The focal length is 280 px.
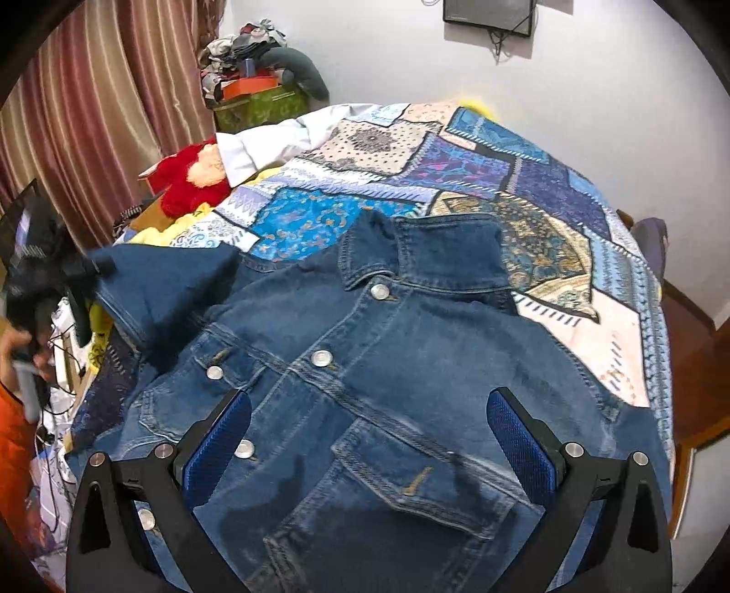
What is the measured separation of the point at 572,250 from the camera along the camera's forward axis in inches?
11.70

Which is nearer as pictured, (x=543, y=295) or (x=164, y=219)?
(x=543, y=295)

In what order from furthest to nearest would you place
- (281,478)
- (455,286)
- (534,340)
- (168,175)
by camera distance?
(168,175) > (455,286) > (534,340) > (281,478)

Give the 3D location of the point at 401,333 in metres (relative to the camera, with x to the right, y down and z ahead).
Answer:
(0.031, 0.024, 0.258)

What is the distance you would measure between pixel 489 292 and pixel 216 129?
1899 millimetres

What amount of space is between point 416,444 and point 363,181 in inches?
15.66

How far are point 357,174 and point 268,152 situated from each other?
0.269m

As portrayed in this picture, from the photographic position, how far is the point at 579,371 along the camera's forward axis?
0.194 m

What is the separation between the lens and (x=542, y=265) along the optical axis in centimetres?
27.9

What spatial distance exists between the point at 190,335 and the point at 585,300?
472mm

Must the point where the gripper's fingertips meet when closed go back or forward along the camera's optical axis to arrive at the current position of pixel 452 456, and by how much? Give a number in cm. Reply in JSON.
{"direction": "forward", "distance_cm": 4.0}

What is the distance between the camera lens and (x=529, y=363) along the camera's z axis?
20.9cm

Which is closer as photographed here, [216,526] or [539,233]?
[216,526]

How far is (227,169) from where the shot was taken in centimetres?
53.5

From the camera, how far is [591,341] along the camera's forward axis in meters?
0.221

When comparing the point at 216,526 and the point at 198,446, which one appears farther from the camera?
the point at 216,526

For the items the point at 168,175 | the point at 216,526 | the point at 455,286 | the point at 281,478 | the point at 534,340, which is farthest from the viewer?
the point at 168,175

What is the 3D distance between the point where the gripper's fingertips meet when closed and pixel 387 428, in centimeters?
8.2

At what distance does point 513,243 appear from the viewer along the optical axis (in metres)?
0.295

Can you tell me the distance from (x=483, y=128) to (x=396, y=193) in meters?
0.404

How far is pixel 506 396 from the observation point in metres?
0.096

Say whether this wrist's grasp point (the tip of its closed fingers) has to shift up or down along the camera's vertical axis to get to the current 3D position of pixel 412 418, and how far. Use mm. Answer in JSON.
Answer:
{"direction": "down", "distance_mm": 45}

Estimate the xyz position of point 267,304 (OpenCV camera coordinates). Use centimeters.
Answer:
(-11.6, -0.4, 30.8)

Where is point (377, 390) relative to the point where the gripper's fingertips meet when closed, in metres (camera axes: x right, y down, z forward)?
(0.006, 0.029, 0.085)

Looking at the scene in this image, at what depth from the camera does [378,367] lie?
0.757 ft

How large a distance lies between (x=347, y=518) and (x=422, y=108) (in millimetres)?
814

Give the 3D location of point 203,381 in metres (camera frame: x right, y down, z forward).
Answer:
(-0.174, 0.078, 0.252)
